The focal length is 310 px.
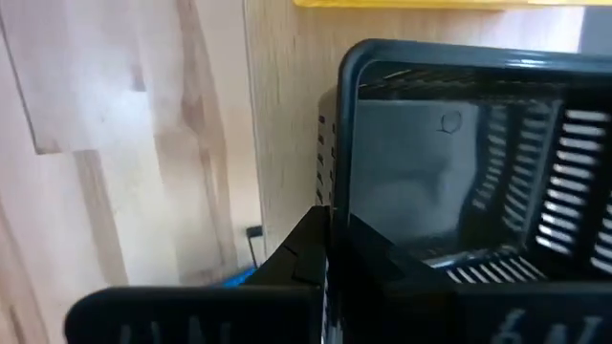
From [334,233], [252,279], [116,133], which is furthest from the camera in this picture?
[116,133]

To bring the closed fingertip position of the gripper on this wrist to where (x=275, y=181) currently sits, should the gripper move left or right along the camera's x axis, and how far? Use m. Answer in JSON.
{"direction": "left", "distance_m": 0.024}

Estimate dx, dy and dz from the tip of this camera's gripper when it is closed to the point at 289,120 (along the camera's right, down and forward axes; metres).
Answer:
(-0.017, -0.042, 0.039)

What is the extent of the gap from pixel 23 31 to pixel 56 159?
0.096 metres

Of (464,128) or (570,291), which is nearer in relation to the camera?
(570,291)

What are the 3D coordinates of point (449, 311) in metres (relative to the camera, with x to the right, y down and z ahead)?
(0.017, 0.017, 0.037)

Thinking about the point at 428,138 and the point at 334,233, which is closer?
the point at 334,233

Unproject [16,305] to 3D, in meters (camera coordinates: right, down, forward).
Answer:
(-0.245, 0.114, 0.266)

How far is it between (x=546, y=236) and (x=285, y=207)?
0.156 metres

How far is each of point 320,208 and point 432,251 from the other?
3.95 inches

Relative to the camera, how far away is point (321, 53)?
144 mm

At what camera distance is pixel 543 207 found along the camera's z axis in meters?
0.183

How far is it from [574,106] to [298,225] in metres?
0.172

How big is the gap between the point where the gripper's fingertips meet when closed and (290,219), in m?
0.053

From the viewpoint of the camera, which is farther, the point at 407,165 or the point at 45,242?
the point at 45,242

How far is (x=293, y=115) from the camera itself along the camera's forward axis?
14.8cm

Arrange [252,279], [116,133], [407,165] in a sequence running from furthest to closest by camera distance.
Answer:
[116,133] → [407,165] → [252,279]

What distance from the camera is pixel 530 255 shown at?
0.615ft

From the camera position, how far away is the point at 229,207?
30.1 cm

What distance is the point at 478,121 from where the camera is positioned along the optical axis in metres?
0.162

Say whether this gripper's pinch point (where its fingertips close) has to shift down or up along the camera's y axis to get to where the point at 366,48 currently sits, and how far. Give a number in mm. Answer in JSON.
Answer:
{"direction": "up", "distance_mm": 48}

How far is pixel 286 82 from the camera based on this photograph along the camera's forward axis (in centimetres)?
14.4

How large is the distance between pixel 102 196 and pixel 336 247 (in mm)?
256

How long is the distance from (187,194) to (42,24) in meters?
0.167

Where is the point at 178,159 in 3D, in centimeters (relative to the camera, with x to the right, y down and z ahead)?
(-11.2, -1.1, 27.9)

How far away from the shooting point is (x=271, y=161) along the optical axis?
152 millimetres

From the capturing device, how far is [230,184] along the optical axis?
297 millimetres
